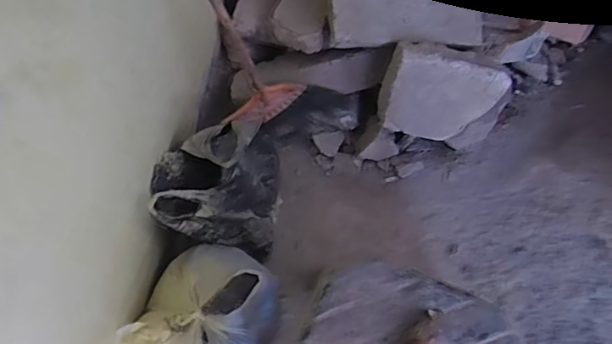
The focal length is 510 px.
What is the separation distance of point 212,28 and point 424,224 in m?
0.688

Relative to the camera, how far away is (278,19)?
1.159 m

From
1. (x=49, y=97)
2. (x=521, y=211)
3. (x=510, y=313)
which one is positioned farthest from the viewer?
(x=521, y=211)

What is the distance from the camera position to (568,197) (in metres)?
1.258

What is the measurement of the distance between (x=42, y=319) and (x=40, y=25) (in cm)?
35.5

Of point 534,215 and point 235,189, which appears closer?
point 235,189

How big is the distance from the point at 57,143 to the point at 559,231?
1.105 metres

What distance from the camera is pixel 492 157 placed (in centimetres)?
127.1

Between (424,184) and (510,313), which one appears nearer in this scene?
(510,313)

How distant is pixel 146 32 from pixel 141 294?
469 millimetres

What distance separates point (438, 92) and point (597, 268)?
570mm

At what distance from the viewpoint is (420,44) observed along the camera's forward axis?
1098mm

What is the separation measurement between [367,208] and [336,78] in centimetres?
31.4

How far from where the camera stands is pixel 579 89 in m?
1.339

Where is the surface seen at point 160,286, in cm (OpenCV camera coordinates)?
(-28.0, 22.1, 98.7)

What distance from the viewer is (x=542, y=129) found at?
131.7 centimetres

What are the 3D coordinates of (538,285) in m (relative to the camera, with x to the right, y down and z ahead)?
(0.528, 0.259, 1.163)

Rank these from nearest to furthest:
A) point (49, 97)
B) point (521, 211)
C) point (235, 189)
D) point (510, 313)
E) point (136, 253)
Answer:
1. point (49, 97)
2. point (136, 253)
3. point (235, 189)
4. point (510, 313)
5. point (521, 211)

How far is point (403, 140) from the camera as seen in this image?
1257mm

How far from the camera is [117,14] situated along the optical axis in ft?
2.466

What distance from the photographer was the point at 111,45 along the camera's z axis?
29.31 inches

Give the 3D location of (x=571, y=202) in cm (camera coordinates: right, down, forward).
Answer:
(65.2, 7.4, 125.6)

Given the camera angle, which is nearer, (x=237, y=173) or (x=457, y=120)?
(x=237, y=173)
